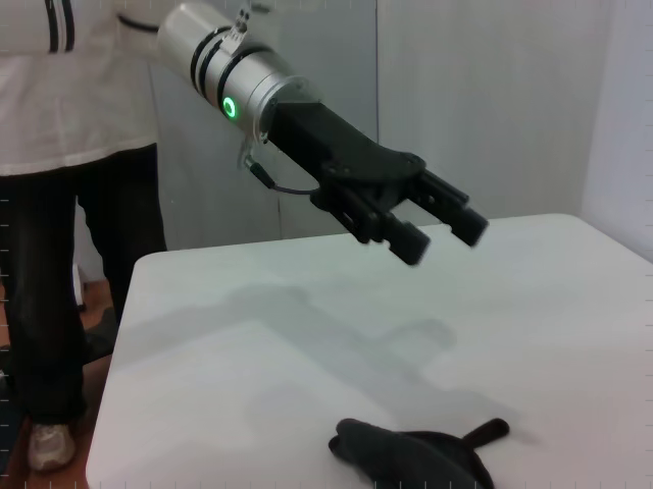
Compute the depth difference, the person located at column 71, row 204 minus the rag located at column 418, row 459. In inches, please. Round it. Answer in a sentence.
Seen from the camera, the person located at column 71, row 204 lies further off than the rag located at column 418, row 459 by about 35 inches.
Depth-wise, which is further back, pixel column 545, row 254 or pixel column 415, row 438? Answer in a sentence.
In this photo, of pixel column 545, row 254 and pixel column 415, row 438, the more distant one is pixel column 545, row 254.
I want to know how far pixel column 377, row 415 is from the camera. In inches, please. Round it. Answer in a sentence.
The photo places pixel column 377, row 415 at a depth of 19 inches.
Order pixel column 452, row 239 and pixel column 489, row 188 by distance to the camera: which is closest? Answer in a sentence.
Between pixel column 489, row 188 and pixel column 452, row 239, the nearer to the camera turns out to be pixel column 452, row 239.
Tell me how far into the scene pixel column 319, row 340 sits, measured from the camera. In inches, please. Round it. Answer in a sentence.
Along the camera's viewing axis, pixel column 319, row 340 is 23 inches out.
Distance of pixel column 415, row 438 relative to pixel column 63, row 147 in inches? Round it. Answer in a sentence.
Measured in 3D, the distance from pixel column 63, row 147 to pixel column 415, row 438 is 39 inches.
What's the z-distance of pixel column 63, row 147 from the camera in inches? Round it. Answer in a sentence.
Pixel column 63, row 147 appears at a camera distance of 45 inches.
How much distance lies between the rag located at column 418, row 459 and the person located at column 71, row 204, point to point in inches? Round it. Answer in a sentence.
The distance separating the rag located at column 418, row 459 and the person located at column 71, row 204 is roughly 43 inches.
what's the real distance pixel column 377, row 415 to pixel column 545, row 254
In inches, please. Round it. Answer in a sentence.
A string stretched from pixel column 377, row 415 to pixel column 545, row 254 would measure 14 inches.
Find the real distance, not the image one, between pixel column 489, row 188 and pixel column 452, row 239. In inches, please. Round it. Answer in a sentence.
The segment joining pixel column 489, row 188 and pixel column 452, row 239 has a length of 23 inches.
